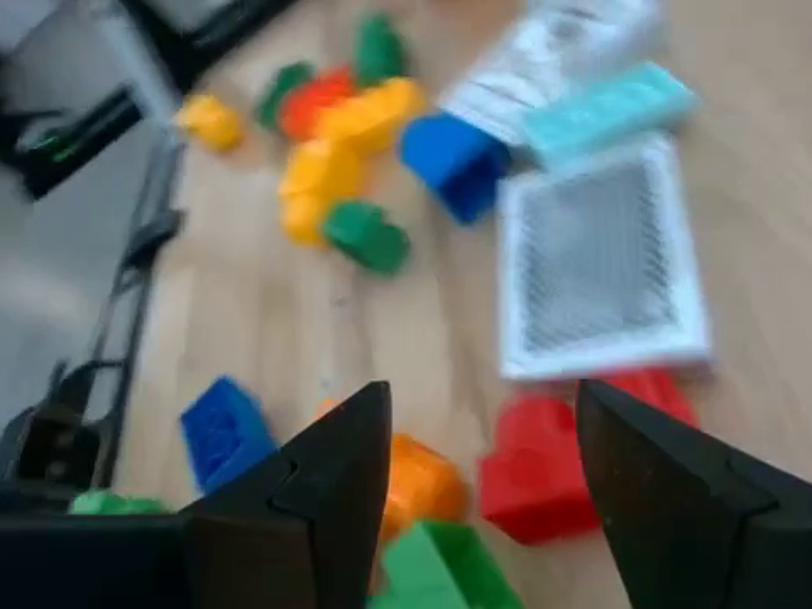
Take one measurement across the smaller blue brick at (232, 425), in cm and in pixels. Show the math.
True span ~ 3.7 cm
Endpoints: (188, 448), (260, 412)
Span in pixels = sqrt((260 - 188)**2 + (448 - 412)**2) = 80 px
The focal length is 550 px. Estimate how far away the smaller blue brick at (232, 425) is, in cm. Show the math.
Distance from the camera = focal length * true span / span in pixels = 550 * 3.7 / 80 = 25.4 cm
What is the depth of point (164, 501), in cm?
27.9
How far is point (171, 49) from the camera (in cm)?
53.5
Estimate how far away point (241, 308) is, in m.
0.324
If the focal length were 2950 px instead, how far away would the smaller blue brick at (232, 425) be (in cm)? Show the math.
Distance from the camera = focal length * true span / span in pixels = 2950 * 3.7 / 80 = 136.4 cm
